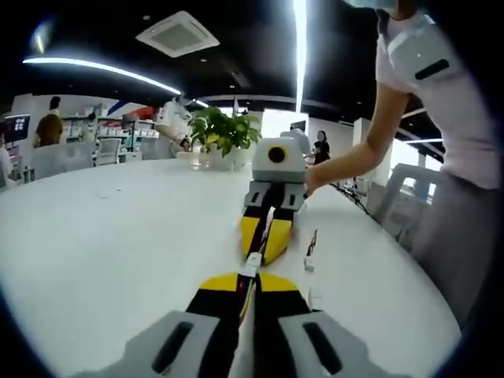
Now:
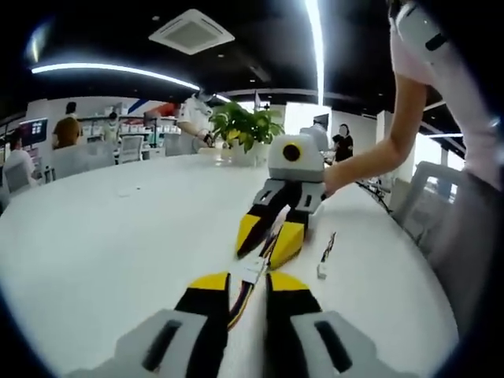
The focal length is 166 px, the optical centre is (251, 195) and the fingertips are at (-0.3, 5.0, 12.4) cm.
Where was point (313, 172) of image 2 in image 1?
[298, 174]
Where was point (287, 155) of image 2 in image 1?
[272, 157]
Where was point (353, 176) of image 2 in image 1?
[332, 176]
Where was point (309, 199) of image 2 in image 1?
[292, 198]
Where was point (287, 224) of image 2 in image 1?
[276, 222]
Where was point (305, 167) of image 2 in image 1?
[290, 168]
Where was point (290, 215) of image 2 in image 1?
[276, 213]
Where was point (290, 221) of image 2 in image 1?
[278, 219]
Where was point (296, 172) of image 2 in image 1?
[281, 173]
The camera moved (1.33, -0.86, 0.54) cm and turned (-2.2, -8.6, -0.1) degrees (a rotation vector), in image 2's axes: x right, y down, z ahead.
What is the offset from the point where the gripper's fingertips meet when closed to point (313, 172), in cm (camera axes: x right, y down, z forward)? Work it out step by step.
Same point in image 1: (298, 174)
Lens distortion: too large to triangulate
Estimated depth ≈ 20.6 cm
Right of the camera ≈ 8.2 cm
Down from the camera ≈ -3.0 cm
From the fingertips = (right, down, depth) − fingertips = (8.2, -3.0, 20.6) − (-0.3, 5.0, 12.4) = (8.5, -8.0, 8.2) cm
Between the fingers? no
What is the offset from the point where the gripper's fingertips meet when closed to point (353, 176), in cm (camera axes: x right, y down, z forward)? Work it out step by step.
Same point in image 1: (332, 176)
Lens distortion: too large to triangulate
Estimated depth ≈ 27.7 cm
Right of the camera ≈ 19.7 cm
Down from the camera ≈ -3.8 cm
From the fingertips = (right, down, depth) − fingertips = (19.7, -3.8, 27.7) − (-0.3, 5.0, 12.4) = (20.0, -8.8, 15.3) cm
Between the fingers? no
